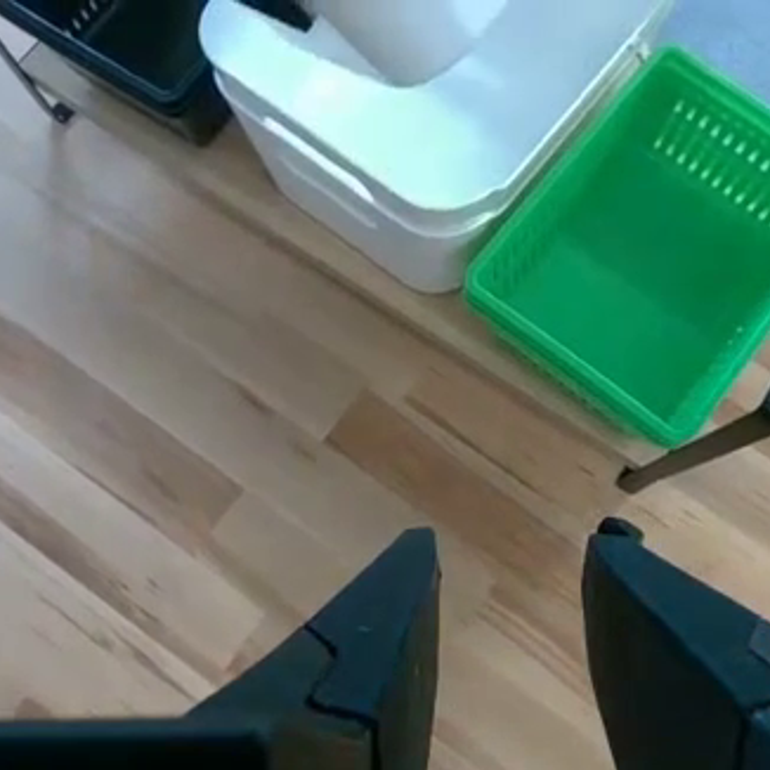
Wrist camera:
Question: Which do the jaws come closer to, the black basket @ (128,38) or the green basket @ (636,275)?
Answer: Go with the green basket.

